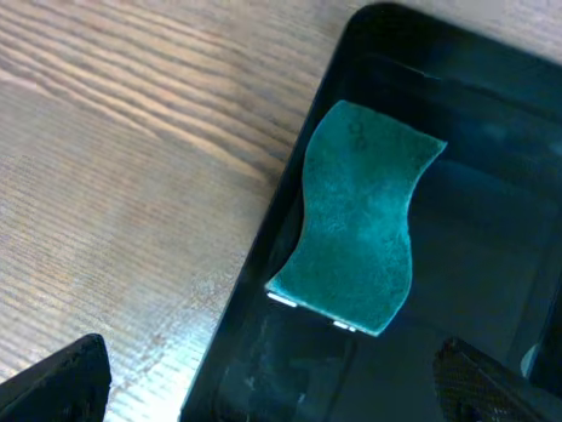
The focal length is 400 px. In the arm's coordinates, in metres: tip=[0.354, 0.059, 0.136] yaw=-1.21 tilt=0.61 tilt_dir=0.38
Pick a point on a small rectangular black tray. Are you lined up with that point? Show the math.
Small rectangular black tray: pixel (533, 207)
Where the gripper would land if lowered straight down: (272, 310)
Offset right in the picture ≈ 0.159 m
Offset up in the picture ≈ 0.062 m
Picture right, in the arm's axes = (cos(yaw), sin(yaw)) = (cos(-1.21), sin(-1.21)) = (0.353, -0.936)
Picture up, in the arm's axes = (-sin(yaw), cos(yaw)) = (0.936, 0.353)
Move = offset right · picture right + offset up · picture up = 0.159 · (0.353, -0.936) + 0.062 · (0.936, 0.353) = (0.114, -0.127) m
Target = tip + move = (0.354, 0.059) + (0.114, -0.127) = (0.468, -0.068) m
Length of the move = √(0.114² + (-0.127)²) = 0.171 m
Lined up (within 0.02 m)? 0.171 ≥ 0.02, so no
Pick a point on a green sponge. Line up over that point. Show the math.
Green sponge: pixel (345, 273)
Where the gripper would land if lowered straight down: (272, 310)
Offset right in the picture ≈ 0.039 m
Offset up in the picture ≈ 0.022 m
Picture right, in the arm's axes = (cos(yaw), sin(yaw)) = (cos(-1.21), sin(-1.21)) = (0.353, -0.936)
Picture up, in the arm's axes = (-sin(yaw), cos(yaw)) = (0.936, 0.353)
Move = offset right · picture right + offset up · picture up = 0.039 · (0.353, -0.936) + 0.022 · (0.936, 0.353) = (0.034, -0.029) m
Target = tip + move = (0.354, 0.059) + (0.034, -0.029) = (0.388, 0.030) m
Length of the move = √(0.034² + (-0.029)²) = 0.045 m
Lined up before moving (within 0.02 m)? 0.045 ≥ 0.02, so no
